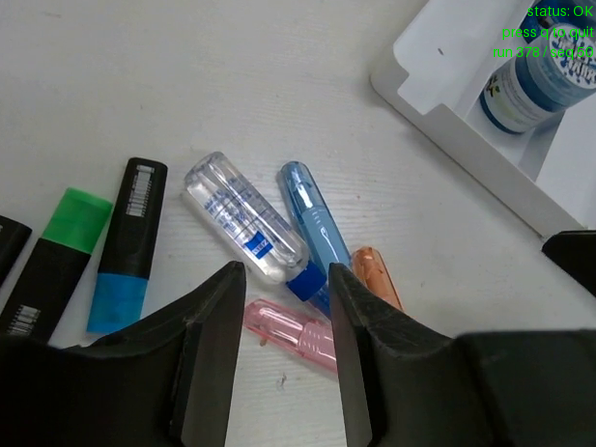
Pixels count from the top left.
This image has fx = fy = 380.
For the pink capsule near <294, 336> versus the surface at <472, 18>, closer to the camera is the pink capsule near <294, 336>.
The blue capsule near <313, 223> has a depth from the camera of 256 mm.
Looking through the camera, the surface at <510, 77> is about 320 mm away.
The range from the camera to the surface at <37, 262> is 199 mm.
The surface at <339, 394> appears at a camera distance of 246 mm.
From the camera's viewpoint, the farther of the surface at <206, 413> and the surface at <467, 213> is the surface at <467, 213>.
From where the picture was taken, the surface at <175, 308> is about 96 mm away.
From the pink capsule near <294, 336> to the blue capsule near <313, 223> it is 75 mm.
